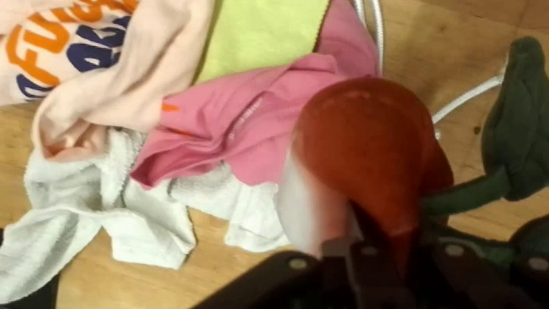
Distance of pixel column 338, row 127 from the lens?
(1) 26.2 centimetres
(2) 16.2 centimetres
(2) 16.2 centimetres
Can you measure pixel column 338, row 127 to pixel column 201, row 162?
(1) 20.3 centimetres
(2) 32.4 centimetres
(1) 20.3 centimetres
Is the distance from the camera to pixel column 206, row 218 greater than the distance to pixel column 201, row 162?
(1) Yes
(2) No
(1) Yes
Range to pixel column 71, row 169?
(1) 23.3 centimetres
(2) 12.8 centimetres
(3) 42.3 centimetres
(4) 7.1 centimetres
(3) 42.3 centimetres
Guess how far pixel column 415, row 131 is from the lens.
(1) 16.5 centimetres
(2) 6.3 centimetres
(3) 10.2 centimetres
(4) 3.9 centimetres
(1) 16.5 centimetres
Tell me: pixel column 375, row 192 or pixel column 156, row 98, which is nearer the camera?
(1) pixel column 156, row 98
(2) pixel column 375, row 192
(2) pixel column 375, row 192
